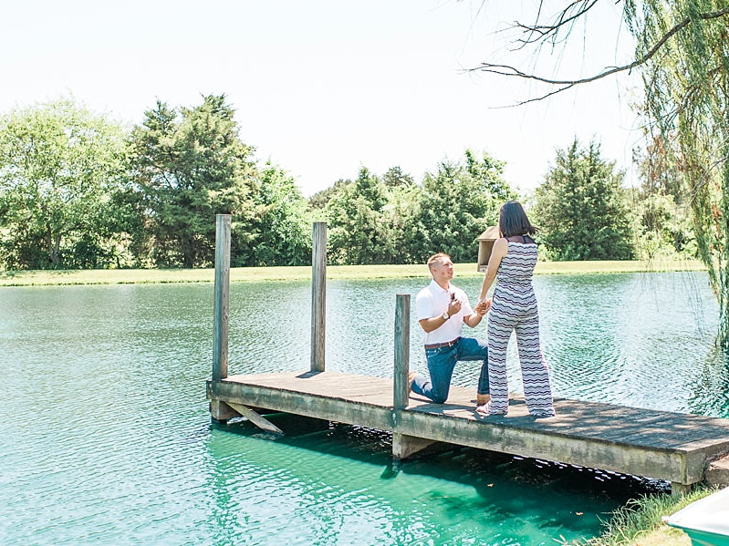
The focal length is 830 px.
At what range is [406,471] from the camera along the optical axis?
7.20 meters

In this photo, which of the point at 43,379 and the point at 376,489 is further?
the point at 43,379

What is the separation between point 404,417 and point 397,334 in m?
0.71

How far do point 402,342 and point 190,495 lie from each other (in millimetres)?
2191

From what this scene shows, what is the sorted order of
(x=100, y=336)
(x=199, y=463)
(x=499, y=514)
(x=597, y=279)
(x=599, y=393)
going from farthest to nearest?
(x=597, y=279) > (x=100, y=336) > (x=599, y=393) > (x=199, y=463) > (x=499, y=514)

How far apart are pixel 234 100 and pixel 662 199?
1698 inches

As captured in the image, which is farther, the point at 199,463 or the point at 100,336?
the point at 100,336

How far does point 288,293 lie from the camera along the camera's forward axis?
29.4 metres

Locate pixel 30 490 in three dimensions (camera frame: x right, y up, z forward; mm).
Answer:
(-2735, -1786, 6818)

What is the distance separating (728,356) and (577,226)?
1506 inches

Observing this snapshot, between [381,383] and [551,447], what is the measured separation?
2923 millimetres

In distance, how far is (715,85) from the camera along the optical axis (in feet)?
22.7

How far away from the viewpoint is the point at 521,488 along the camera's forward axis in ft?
21.9

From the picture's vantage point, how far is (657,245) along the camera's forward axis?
32.7 feet

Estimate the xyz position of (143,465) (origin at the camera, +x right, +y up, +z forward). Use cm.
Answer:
(-200, -174, 753)

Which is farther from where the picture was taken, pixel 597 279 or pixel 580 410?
pixel 597 279

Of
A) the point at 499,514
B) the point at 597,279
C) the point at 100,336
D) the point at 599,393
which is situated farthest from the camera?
the point at 597,279

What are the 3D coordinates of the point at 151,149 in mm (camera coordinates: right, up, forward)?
(-11629, 6758, 45362)

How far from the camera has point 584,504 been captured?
6.22 meters

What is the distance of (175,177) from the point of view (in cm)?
4596

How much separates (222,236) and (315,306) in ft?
4.47

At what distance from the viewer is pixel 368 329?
57.8 ft

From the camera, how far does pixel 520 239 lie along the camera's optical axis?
6.30 meters
